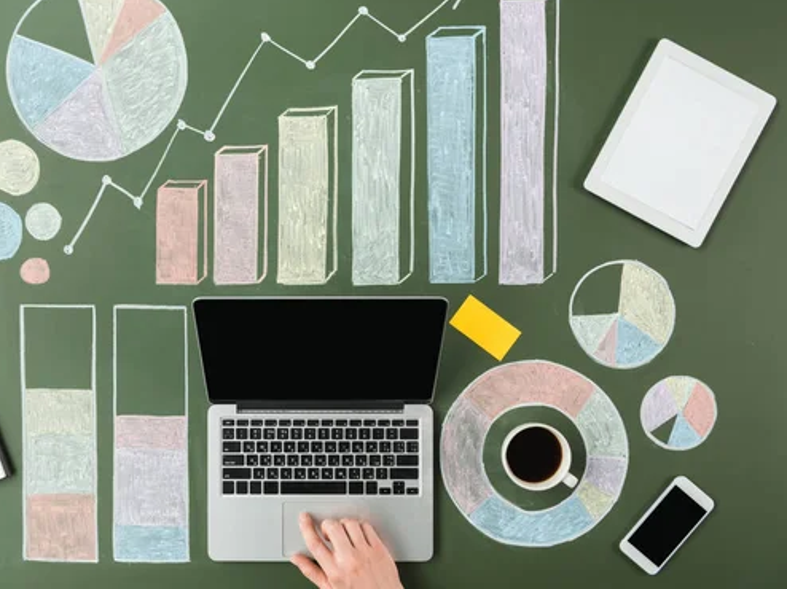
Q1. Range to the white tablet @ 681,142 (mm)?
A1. 1114 millimeters

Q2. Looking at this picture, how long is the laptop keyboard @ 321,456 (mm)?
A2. 272 millimeters

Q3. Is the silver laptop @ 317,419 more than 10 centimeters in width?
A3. yes

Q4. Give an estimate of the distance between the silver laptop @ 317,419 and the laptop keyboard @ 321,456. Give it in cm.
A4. 5.1 centimeters

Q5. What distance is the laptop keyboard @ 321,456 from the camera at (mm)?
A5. 1114 millimeters

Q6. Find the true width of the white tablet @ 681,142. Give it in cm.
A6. 18.2 centimeters

